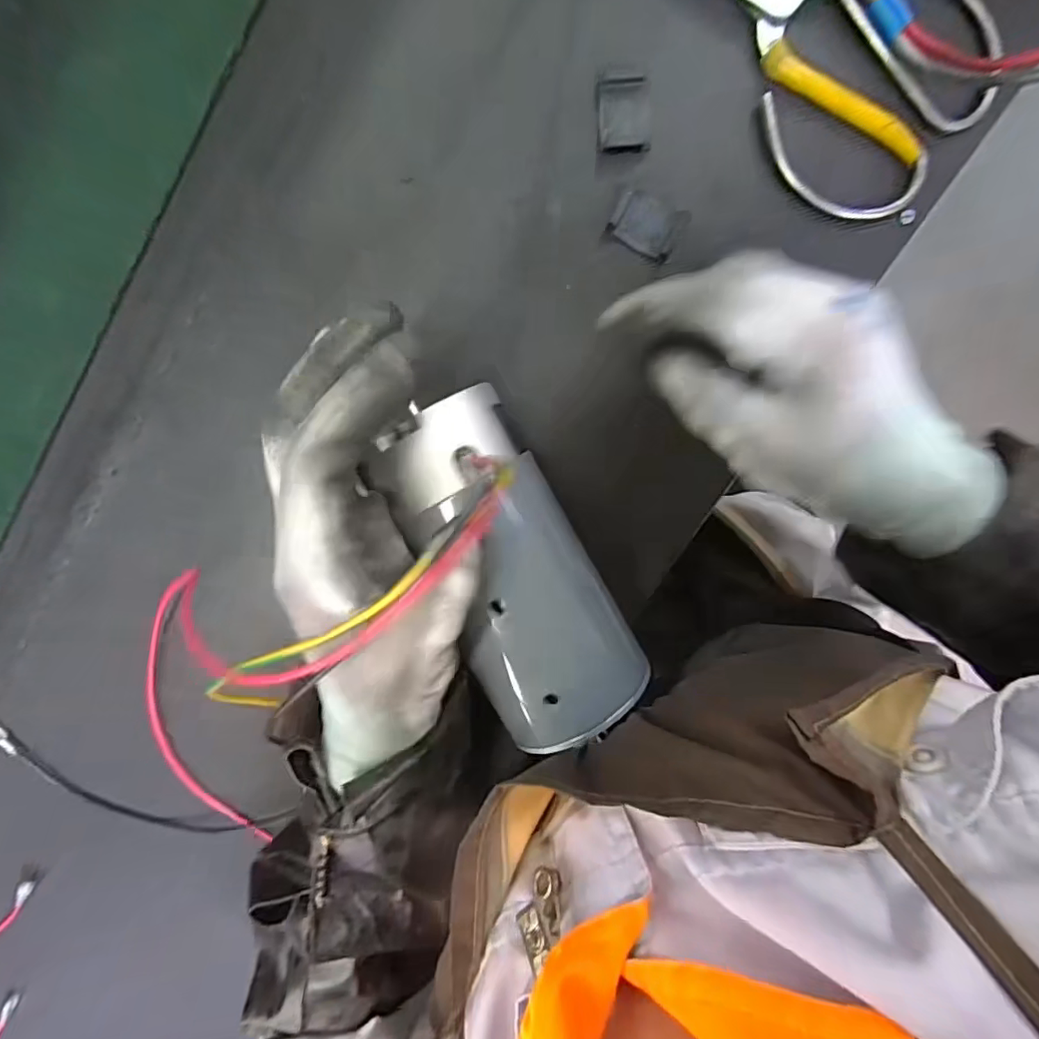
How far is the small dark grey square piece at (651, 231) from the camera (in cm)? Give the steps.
Opposite edges: (613, 208), (678, 241)
Physical size ≈ 3.8 cm
Size in the image = √((678 − 613)² + (241 − 208)²) = 73 px
Focal length ≈ 550 px
Depth = focal length × physical size / size in the image = 550 × 3.8 / 73 = 28.6 cm
